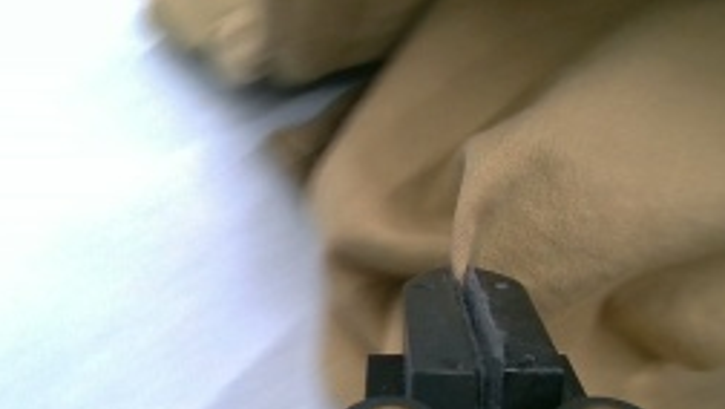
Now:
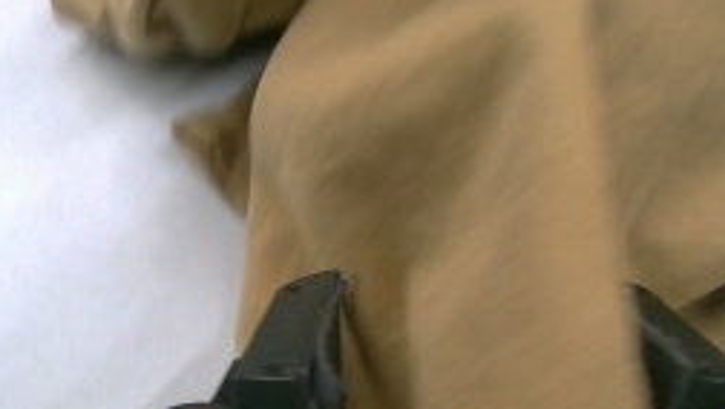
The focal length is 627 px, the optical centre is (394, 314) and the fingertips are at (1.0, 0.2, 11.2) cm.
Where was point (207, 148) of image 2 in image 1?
[300, 156]
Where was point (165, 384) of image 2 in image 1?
[234, 380]
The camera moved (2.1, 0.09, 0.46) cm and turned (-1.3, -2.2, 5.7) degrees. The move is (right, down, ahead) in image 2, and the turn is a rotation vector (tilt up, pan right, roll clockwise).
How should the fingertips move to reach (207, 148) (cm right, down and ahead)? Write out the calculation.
Match in image 1: (300, 156)
Lens distortion: small
Corrected for the turn = (300, 156) rotated by (1.3, 2.2, -5.7) degrees = (308, 151)
Shift in x = 308 - 207 = 101 px
Pixels from centre = 308 - 394 = -86 px
Depth = (focal length * move right - pixels from centre * move ahead) / shift = (627 * 2.1 - (-86) * 0.46) / 101 = (1316.7 - (-39.56)) / 101 = 1356.26 / 101 = 13.4 cm
Right of the camera = (x - centre x) * depth / focal length = (207 - 394) * 13.4 / 627 = -4.0 cm
Down from the camera = (y - centre y) * depth / focal length = (148 - 314) * 13.4 / 627 = -3.5 cm
From the fingertips = (right, down, depth) - fingertips = (-4.0, -3.5, 13.4) - (1.0, 0.2, 11.2) = (-5.0, -3.7, 2.2) cm
Between the fingers? no
